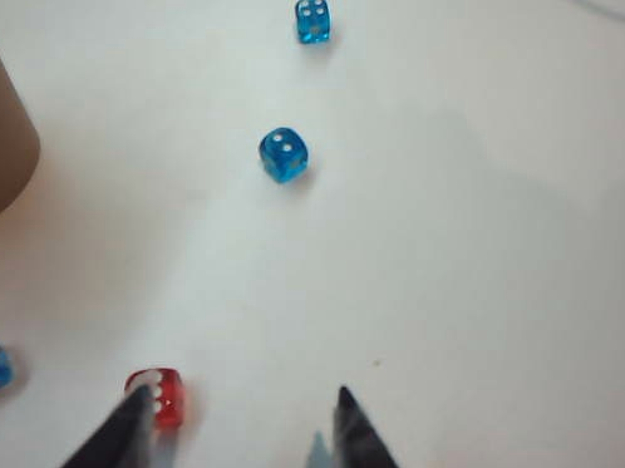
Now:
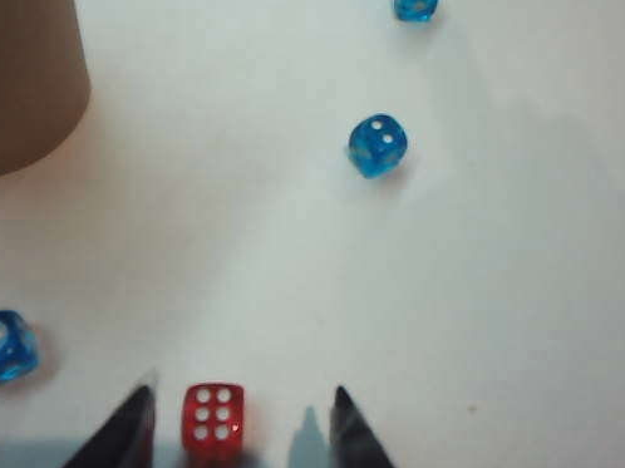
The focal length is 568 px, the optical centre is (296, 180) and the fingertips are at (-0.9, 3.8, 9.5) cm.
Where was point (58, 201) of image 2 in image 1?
[20, 242]
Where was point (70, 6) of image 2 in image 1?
[8, 83]
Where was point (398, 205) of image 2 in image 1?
[307, 204]
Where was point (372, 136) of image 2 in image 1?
[274, 147]
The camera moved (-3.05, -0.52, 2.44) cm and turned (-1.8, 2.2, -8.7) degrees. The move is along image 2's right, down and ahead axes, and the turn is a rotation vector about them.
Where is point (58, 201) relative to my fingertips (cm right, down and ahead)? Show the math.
In image 1: (20, 242)
Lens distortion: small
Without the rotation = (20, 242) rotated by (1.8, -2.2, 8.7) degrees = (-12, 180)
Parallax in x = -12 - 58 = -70 px
Pixels from centre = -12 - 296 = -308 px
Depth = (focal length * move right - pixels from centre * move ahead) / parallax = (568 * (-3.05) - (-308) * 2.44) / (-70) = (-1732.4 - (-751.52)) / (-70) = -980.88 / (-70) = 14.0 cm
Right of the camera = (x - centre x) * depth / focal length = (58 - 296) * 14.0 / 568 = -5.9 cm
Down from the camera = (y - centre y) * depth / focal length = (201 - 180) * 14.0 / 568 = 0.5 cm
From the fingertips = (right, down, depth) - fingertips = (-5.9, 0.5, 14.0) - (-0.9, 3.8, 9.5) = (-5.0, -3.3, 4.5) cm
Between the fingers? no
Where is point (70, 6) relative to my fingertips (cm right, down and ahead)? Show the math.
In image 1: (8, 83)
Lens distortion: small
Without the rotation = (8, 83) rotated by (1.8, -2.2, 8.7) degrees = (-2, 17)
Parallax in x = -2 - 70 = -72 px
Pixels from centre = -2 - 296 = -298 px
Depth = (focal length * move right - pixels from centre * move ahead) / parallax = (568 * (-3.05) - (-298) * 2.44) / (-72) = (-1732.4 - (-727.12)) / (-72) = -1005.28 / (-72) = 14.0 cm
Right of the camera = (x - centre x) * depth / focal length = (70 - 296) * 14.0 / 568 = -5.6 cm
Down from the camera = (y - centre y) * depth / focal length = (6 - 180) * 14.0 / 568 = -4.3 cm
From the fingertips = (right, down, depth) - fingertips = (-5.6, -4.3, 14.0) - (-0.9, 3.8, 9.5) = (-4.7, -8.1, 4.5) cm
Between the fingers? no
